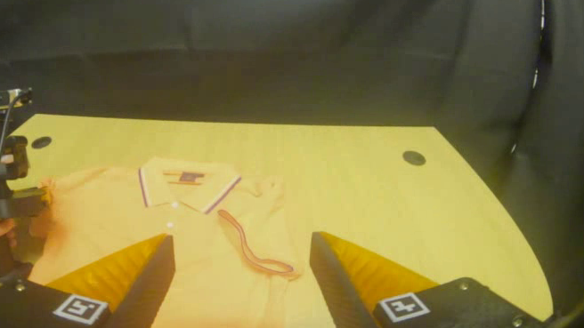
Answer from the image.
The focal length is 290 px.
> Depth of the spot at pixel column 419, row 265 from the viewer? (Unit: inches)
It's 14.3 in away.
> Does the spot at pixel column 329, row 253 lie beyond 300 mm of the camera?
No.
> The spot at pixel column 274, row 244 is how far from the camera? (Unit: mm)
Depth: 372 mm.
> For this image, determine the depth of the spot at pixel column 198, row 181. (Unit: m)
0.457 m from the camera.
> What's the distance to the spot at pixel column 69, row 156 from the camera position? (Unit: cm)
45.2 cm, roughly.
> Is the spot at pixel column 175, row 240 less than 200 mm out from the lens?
No.
